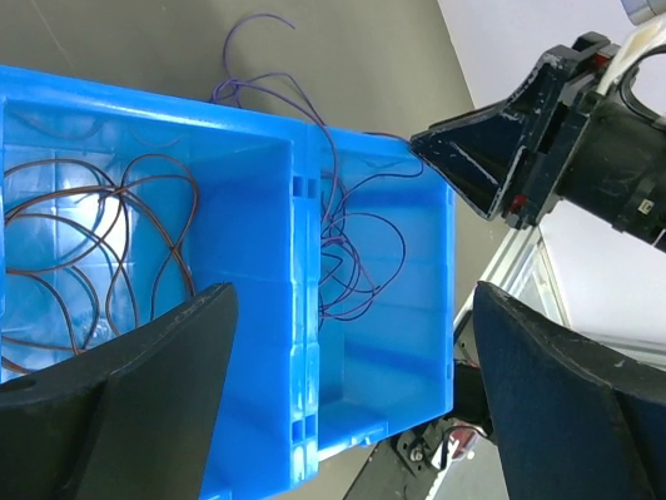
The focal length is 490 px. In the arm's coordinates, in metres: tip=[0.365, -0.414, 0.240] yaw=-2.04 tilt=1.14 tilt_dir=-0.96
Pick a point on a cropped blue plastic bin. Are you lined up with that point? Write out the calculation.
Cropped blue plastic bin: pixel (251, 162)
Where the gripper would land if it went straight down: (107, 278)
Error right in the image ~ 0.052 m
Error up in the image ~ 0.068 m
Image right, in the arm's axes = (cos(yaw), sin(yaw)) = (cos(-2.04), sin(-2.04)) = (-0.452, -0.892)
Image up, in the arm's axes = (-sin(yaw), cos(yaw)) = (0.892, -0.452)
Move = error right * image right + error up * image up = 0.052 * (-0.452, -0.892) + 0.068 * (0.892, -0.452) = (0.037, -0.077) m
New position = tip + move = (0.365, -0.414) + (0.037, -0.077) = (0.402, -0.491) m
Length of the move = sqrt(0.037**2 + (-0.077)**2) = 0.085 m
Lined up (within 0.02 m)? 0.085 >= 0.02, so no
